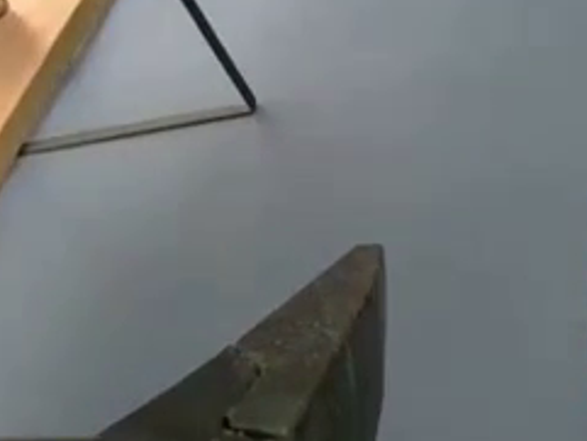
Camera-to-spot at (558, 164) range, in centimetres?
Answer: 38.4
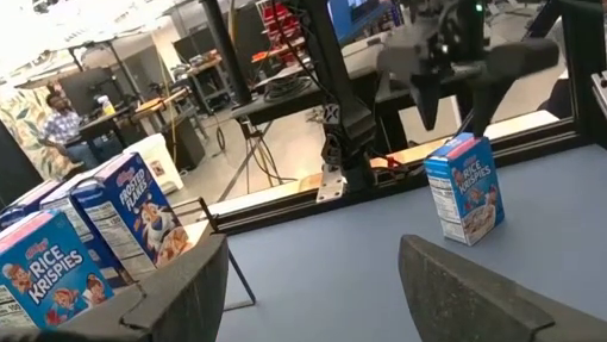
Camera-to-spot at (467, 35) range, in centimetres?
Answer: 40.1
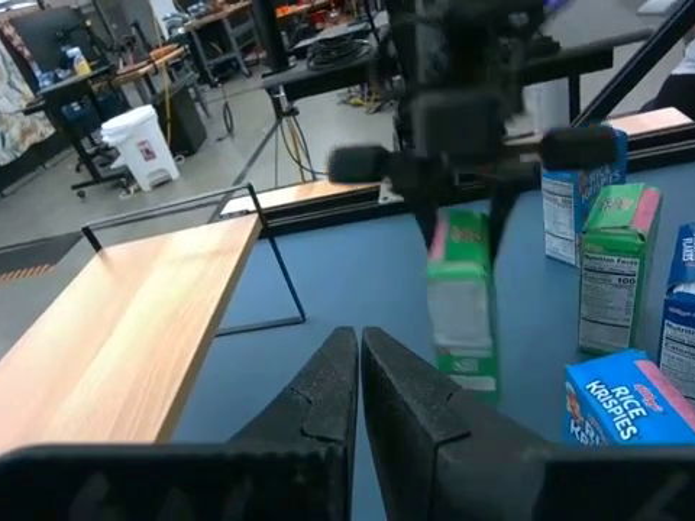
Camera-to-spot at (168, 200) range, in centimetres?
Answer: 343.2
